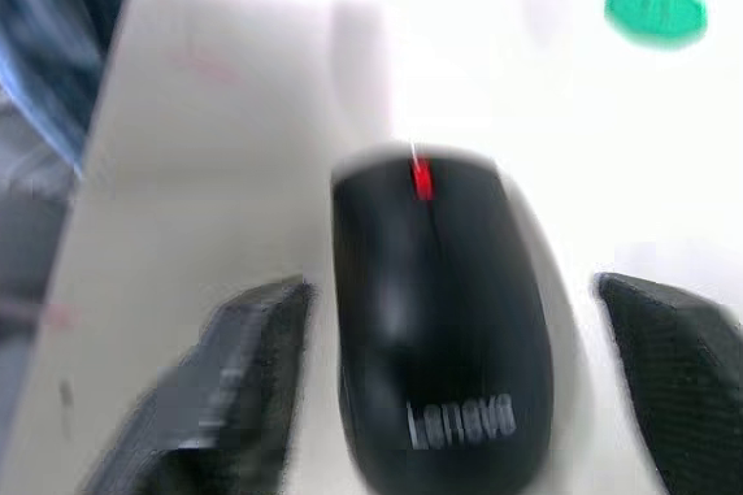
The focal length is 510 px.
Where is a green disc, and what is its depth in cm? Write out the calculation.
Location: (654, 9)
Opposite edges: (604, 1), (708, 18)
Span in pixels = √((708 - 604)² + (18 - 1)²) = 105 px
Physical span ≈ 4.8 cm
Distance from the camera = focal length · physical span / span in pixels = 510 · 4.8 / 105 = 23.3 cm
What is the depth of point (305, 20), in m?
0.227
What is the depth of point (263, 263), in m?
0.170
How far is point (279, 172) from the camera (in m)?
0.187
